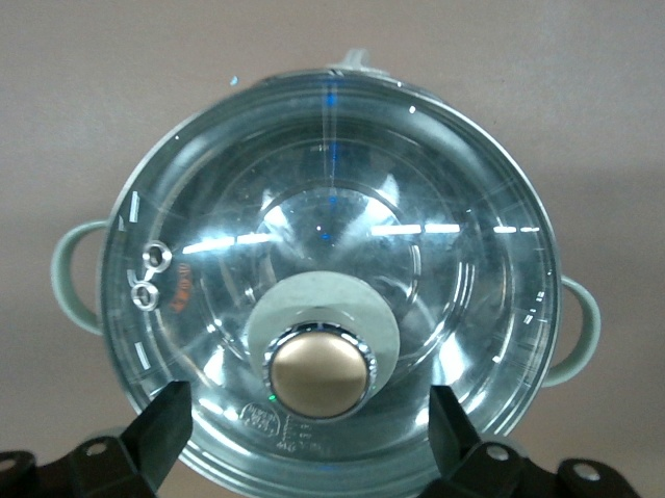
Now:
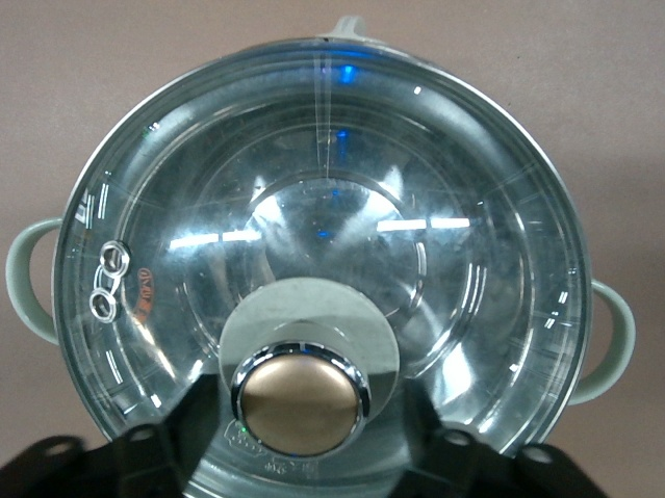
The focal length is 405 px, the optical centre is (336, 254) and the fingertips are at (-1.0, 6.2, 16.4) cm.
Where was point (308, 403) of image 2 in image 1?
[326, 373]
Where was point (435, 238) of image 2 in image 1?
[430, 239]
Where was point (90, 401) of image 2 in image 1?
[125, 383]
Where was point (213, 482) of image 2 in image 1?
[231, 458]
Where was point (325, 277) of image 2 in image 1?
[337, 271]
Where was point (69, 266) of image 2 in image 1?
[112, 263]
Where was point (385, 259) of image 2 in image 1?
[385, 258]
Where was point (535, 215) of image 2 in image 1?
[515, 222]
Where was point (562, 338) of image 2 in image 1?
[537, 332]
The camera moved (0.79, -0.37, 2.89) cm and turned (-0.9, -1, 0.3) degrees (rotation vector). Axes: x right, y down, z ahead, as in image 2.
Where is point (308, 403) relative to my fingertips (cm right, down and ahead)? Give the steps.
Match in image 1: (326, 373)
Lens distortion: small
Corrected for the turn = (326, 373) rotated by (0.9, 1, -0.3) degrees = (334, 366)
Parallax in y = 366 - 403 = -37 px
Pixels from centre = 366 - 254 = 112 px
Depth = (focal length · move down - pixels from centre · move ahead) / parallax = (405 · (-0.37) - 112 · 2.89) / (-37) = (-149.85 - 323.68) / (-37) = -473.53 / (-37) = 12.8 cm
Right of the camera = (x - centre x) · depth / focal length = (308 - 336) · 12.8 / 405 = -0.9 cm
Down from the camera = (y - centre y) · depth / focal length = (403 - 254) · 12.8 / 405 = 4.7 cm
Offset = (right, down, depth) - fingertips = (-0.9, 4.7, 12.8) - (-1.0, 6.2, 16.4) = (0.1, -1.5, -3.6) cm
Is that point where the fingertips would close? maybe
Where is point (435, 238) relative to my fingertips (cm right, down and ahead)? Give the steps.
Match in image 1: (430, 239)
Lens distortion: small
Corrected for the turn = (430, 239) rotated by (0.9, 1, -0.3) degrees = (437, 232)
Parallax in y = 232 - 238 = -6 px, too small to triangulate
Depth by eye ≈ 19.3 cm
Right of the camera = (x - centre x) · depth / focal length = (435 - 336) · 19.3 / 405 = 4.7 cm
Down from the camera = (y - centre y) · depth / focal length = (238 - 254) · 19.3 / 405 = -0.8 cm
Offset = (right, down, depth) - fingertips = (4.7, -0.8, 19.3) - (-1.0, 6.2, 16.4) = (5.7, -7.0, 2.9) cm
Is that point where the fingertips would close? no
